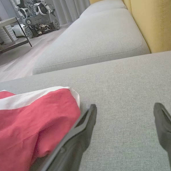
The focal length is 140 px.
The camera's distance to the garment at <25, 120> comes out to 22.2 cm.
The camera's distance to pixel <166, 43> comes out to 49.4 cm.
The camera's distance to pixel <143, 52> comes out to 59.4 cm.
